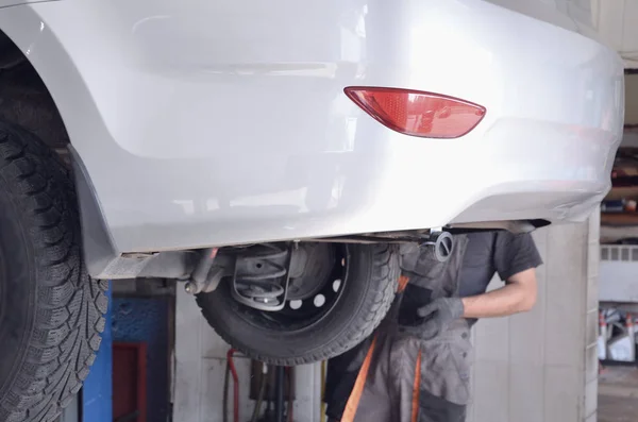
depth at the work glove: 11.8 ft
the work glove at (438, 316) to the black tire at (320, 334) dist: 2.0 ft
which farther the tail light lens vs the wheel rim at (306, 306): the wheel rim
3D distance between the surface at (196, 129) and the tail light lens at (418, 112): 1.4 ft
camera depth of the surface at (163, 149): 7.4 ft
the surface at (375, 155) distance to camera: 7.3 ft
farther item, the surface at (536, 360) vs the black tire at (320, 334): the surface at (536, 360)
